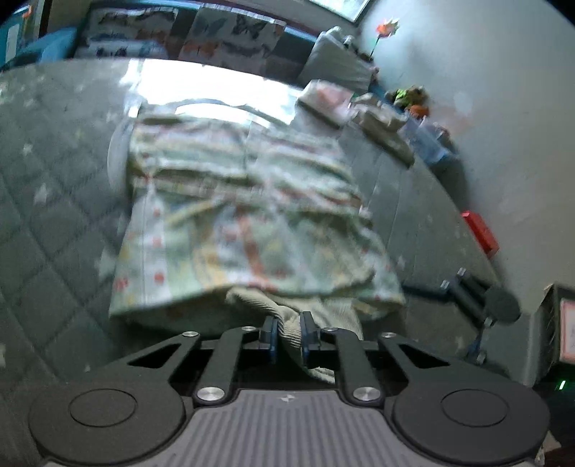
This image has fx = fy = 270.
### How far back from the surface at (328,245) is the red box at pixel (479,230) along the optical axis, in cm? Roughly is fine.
92

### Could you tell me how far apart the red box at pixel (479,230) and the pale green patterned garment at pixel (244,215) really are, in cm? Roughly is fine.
146

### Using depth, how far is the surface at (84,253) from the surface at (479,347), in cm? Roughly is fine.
35

